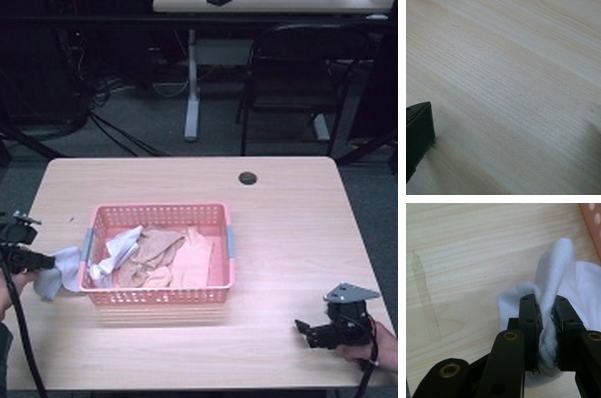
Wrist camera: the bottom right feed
Guess how far the white cloth seen at (581, 291) is from the lens. (Unit: mm) Number only.
155
How far does the camera sit from the surface at (596, 293), in mm? Number only.
153
Is the surface at (536, 307) at a shallower depth than the surface at (581, 346)? (yes/no)
No.
Estimate the camera's range to the surface at (599, 283). (Unit: mm) Number only.
152
Measure how far the surface at (581, 346) and the white cloth seen at (581, 291) are from each other. (Unit: mm) Number only.
100
In this picture, how far from the camera is the surface at (578, 291), in mm? Number only.
155
The surface at (501, 283) is how far from the camera, in mm? Number only.
173
Not the pixel distance, the real one: how far is the surface at (501, 283) from the surface at (536, 307), in mm? Number only.
79
